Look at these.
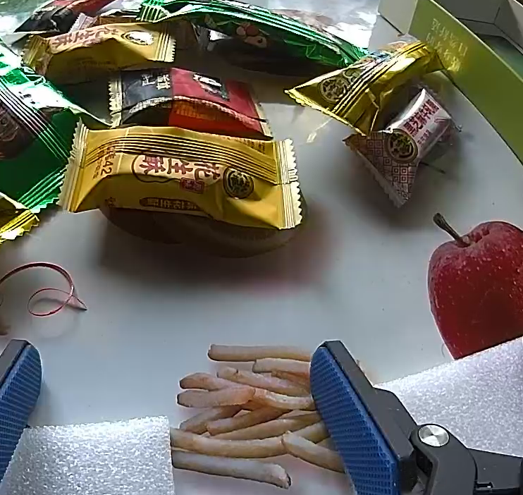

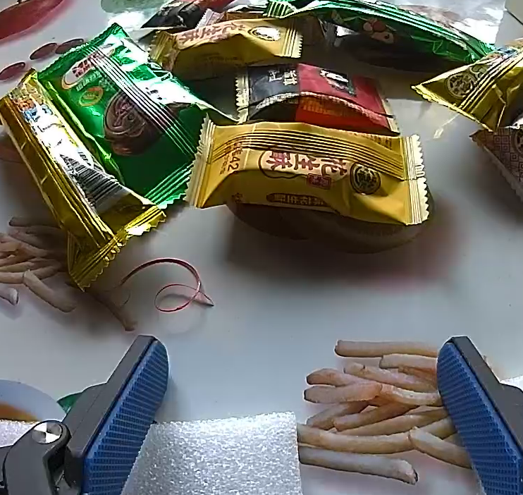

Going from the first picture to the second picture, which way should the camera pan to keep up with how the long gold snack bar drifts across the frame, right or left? Right
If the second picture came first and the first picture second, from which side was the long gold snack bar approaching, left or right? Right
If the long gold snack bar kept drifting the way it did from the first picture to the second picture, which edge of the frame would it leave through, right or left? Right
